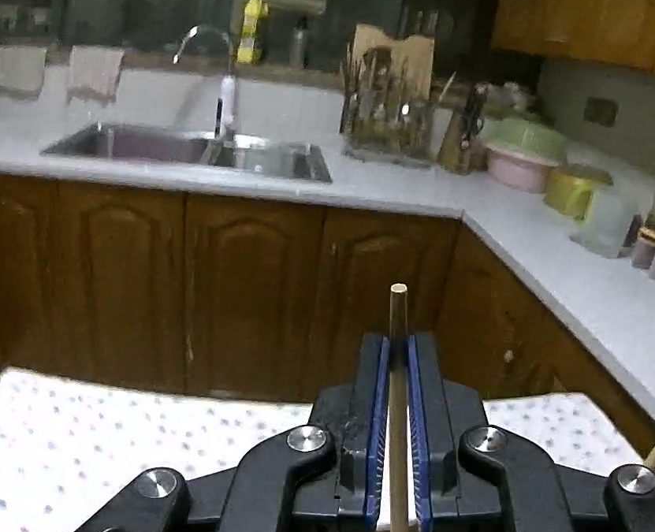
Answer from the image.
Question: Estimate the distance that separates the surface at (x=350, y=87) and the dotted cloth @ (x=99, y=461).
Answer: ~1.28 m

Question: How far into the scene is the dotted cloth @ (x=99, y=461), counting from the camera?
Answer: ~0.43 m

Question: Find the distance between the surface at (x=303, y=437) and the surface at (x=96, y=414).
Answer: ~0.49 m

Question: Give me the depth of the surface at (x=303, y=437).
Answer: ~0.09 m

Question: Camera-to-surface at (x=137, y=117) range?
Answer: ~1.55 m

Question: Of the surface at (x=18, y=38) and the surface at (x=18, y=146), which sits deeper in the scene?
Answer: the surface at (x=18, y=38)

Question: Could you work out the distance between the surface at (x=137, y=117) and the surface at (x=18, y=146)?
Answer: ~0.48 m

